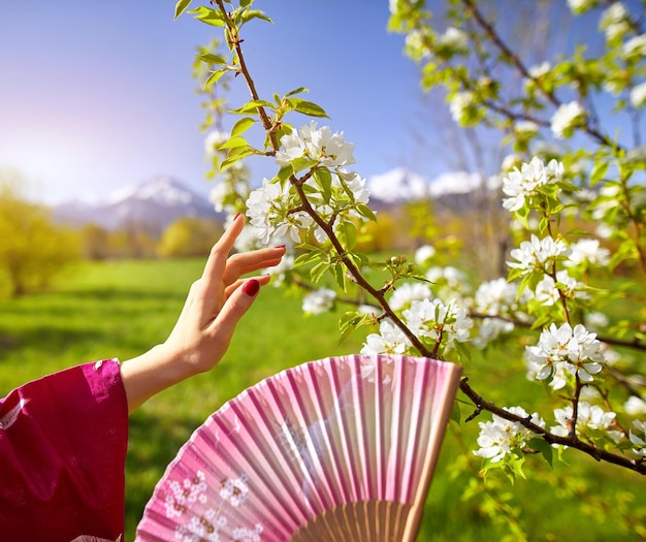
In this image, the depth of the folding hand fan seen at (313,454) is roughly 571 millimetres.
